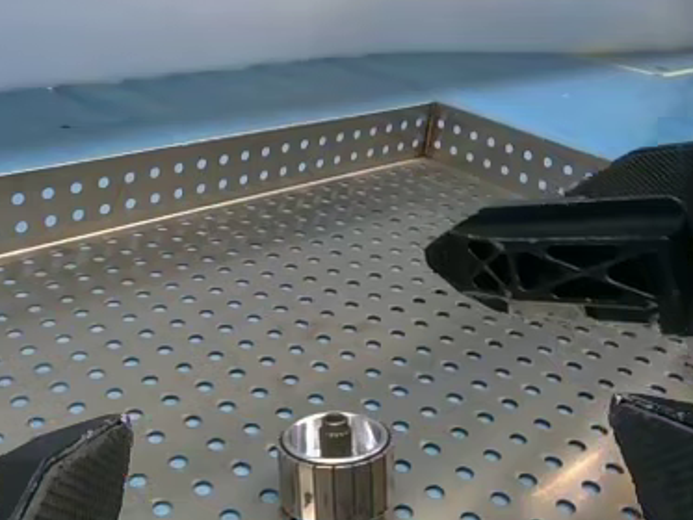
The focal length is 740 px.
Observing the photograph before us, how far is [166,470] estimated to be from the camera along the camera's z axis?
0.23 meters

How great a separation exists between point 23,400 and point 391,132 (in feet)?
1.01

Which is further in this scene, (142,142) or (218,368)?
(142,142)

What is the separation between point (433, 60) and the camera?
2.520 feet

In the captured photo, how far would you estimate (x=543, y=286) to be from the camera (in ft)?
0.60

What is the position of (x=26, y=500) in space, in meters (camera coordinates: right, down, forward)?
(-0.032, 0.024, 0.070)

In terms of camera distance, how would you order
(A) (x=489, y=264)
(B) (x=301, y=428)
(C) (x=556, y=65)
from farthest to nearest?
(C) (x=556, y=65)
(B) (x=301, y=428)
(A) (x=489, y=264)

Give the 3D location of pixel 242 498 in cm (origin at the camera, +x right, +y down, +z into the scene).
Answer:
(-3.2, 7.5, 22.2)

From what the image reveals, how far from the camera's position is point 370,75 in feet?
2.25

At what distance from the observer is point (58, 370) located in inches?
10.52

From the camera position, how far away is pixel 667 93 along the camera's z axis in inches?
29.88

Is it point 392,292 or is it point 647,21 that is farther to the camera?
point 647,21

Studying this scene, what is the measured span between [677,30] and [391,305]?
874 mm

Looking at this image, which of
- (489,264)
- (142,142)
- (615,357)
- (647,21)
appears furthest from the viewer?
(647,21)

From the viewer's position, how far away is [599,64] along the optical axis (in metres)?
0.86

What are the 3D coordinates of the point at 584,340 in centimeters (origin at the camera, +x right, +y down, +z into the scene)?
(10.5, 3.6, 32.9)

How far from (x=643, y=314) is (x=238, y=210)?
274 mm

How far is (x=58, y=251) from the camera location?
0.35m

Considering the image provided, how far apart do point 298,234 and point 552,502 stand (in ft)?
0.67

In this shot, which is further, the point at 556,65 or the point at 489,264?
the point at 556,65

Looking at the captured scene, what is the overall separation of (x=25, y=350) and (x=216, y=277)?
0.311ft

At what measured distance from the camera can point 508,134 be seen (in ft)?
1.57

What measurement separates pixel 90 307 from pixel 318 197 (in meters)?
0.17
